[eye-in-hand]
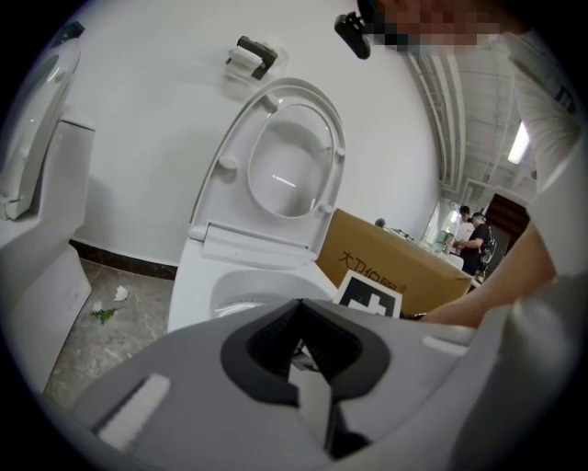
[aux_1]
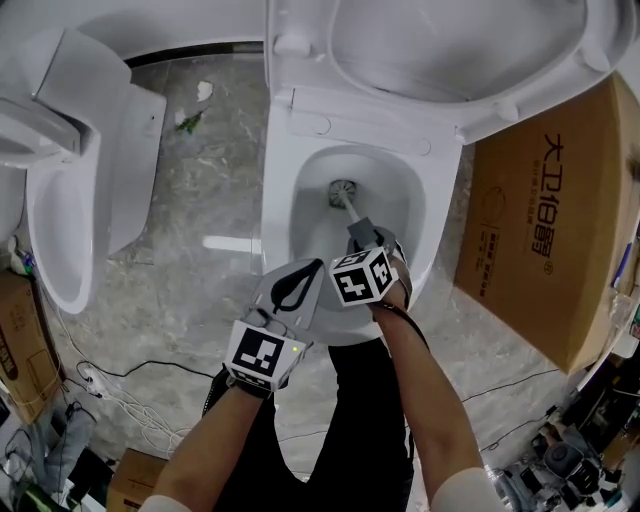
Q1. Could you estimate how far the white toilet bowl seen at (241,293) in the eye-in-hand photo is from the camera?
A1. 12 in.

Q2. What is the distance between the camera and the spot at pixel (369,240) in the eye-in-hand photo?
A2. 25 in.

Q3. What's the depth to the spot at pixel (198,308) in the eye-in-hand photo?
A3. 6 in.

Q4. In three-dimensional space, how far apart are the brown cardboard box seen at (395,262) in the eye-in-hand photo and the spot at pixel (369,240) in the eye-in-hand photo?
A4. 7 in.

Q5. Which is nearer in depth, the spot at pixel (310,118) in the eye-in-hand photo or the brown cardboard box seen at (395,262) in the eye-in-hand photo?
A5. The spot at pixel (310,118) in the eye-in-hand photo.

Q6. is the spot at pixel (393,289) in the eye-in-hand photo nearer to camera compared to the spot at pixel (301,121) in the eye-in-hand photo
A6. No.

